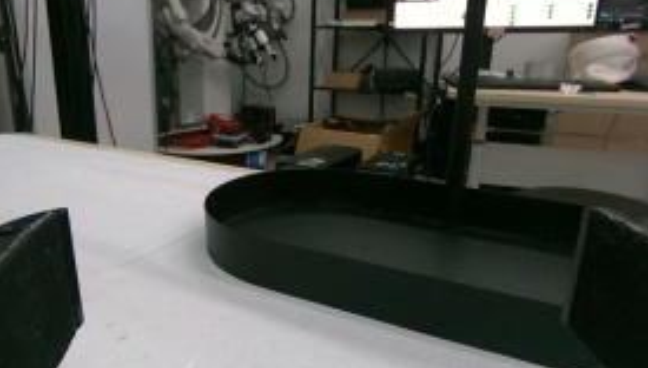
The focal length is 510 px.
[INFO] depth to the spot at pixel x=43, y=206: 40 cm
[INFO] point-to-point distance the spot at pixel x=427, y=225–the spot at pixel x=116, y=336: 23 cm
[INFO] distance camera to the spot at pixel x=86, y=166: 52 cm
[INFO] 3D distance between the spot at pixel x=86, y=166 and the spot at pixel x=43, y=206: 13 cm
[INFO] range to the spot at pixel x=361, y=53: 346 cm
